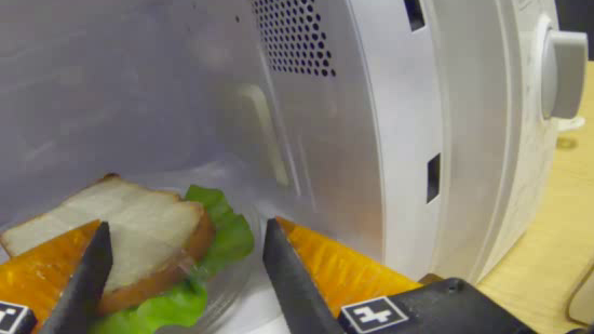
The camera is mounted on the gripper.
(1) What's farther from the viewpoint: the surface at (349, 138) or the surface at (448, 237)?
Solution: surface at (448, 237)
(2) Find how much deeper the surface at (297, 196) is than the surface at (244, 12) in this image. Give it in millimeters. A rough figure will do.
Solution: 56
(3) What depth would a depth sensor at the camera report for the surface at (96, 54)? Give it in millimeters. A rough figure will do.
Solution: 260
(4) What's the depth of the surface at (289, 5) in this frame? Give it in millimeters. A rough figure will do.
Solution: 116
